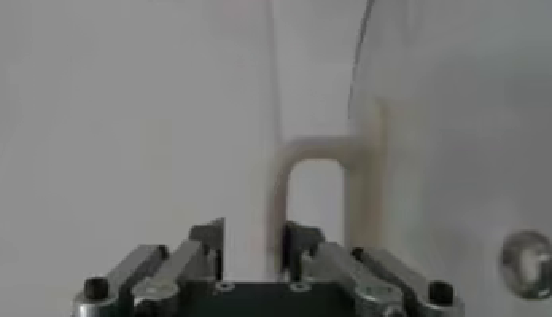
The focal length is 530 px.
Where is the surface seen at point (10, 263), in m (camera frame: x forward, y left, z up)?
(0.517, 0.270, -0.107)

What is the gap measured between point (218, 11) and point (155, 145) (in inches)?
6.06

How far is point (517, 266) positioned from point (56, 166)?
0.44 meters

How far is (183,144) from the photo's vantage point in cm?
54.2

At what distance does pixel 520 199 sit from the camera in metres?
0.20

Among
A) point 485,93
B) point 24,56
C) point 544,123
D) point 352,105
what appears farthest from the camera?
point 24,56

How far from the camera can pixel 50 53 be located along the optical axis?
19.86 inches

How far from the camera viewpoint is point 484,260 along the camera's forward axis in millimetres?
228

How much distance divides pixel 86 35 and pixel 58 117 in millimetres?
87

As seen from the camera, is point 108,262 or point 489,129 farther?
point 108,262

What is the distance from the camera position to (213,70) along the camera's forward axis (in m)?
0.54

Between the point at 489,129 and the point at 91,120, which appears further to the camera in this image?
the point at 91,120

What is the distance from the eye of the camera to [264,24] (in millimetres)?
546

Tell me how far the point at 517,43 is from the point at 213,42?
385 mm

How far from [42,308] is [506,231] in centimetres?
47.1

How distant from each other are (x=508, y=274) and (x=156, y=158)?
1.275 feet

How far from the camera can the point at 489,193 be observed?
219 mm

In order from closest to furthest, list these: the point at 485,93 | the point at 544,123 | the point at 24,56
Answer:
1. the point at 544,123
2. the point at 485,93
3. the point at 24,56

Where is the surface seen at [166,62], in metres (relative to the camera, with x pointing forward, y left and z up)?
(0.529, 0.114, 0.099)

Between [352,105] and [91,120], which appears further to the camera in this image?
[91,120]

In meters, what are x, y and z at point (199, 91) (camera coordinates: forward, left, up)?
(0.540, 0.081, 0.070)

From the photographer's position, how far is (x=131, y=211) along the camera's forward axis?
21.14 inches

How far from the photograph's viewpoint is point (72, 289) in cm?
53.2
